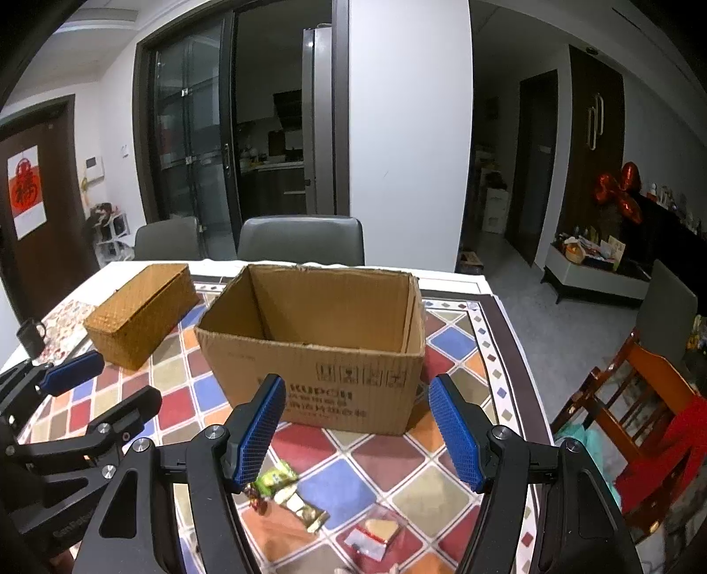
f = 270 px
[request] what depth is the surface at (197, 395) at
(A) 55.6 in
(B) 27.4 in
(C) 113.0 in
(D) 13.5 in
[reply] (D)
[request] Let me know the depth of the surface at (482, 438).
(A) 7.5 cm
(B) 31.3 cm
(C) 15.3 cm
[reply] (A)
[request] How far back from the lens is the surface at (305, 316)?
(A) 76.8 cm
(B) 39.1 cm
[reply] (B)
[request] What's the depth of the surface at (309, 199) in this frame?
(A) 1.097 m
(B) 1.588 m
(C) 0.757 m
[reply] (B)
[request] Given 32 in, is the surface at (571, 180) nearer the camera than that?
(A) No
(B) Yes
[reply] (A)
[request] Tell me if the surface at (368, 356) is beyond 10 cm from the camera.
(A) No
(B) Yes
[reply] (B)
